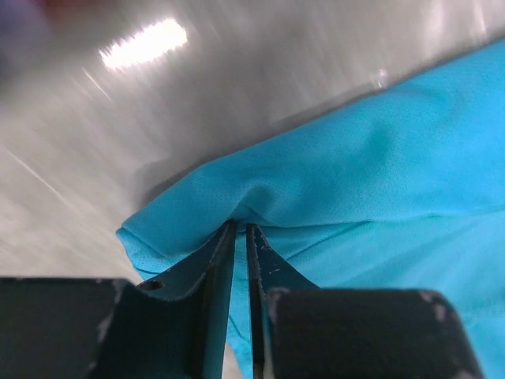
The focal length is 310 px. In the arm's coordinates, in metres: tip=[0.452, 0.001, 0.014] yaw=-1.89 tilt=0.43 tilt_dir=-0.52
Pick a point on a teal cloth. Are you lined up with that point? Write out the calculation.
Teal cloth: at (381, 195)
Going straight down, the gripper lands at: (238, 224)
Gap right in the picture ≈ 0.066 m
Gap up in the picture ≈ 0.018 m
Picture right, in the arm's axes = (cos(yaw), sin(yaw)) = (cos(-1.89), sin(-1.89)) = (-0.314, -0.949)
Picture up, in the arm's axes = (-sin(yaw), cos(yaw)) = (0.949, -0.314)
Move = gap right × picture right + gap up × picture up = 0.066 × (-0.314, -0.949) + 0.018 × (0.949, -0.314) = (-0.004, -0.068) m
Goal = tip + move = (0.452, 0.001) + (-0.004, -0.068) = (0.448, -0.067) m
Distance to move = √((-0.004)² + (-0.068)²) = 0.068 m
Lined up (within 0.02 m)? 0.068 ≥ 0.02, so no
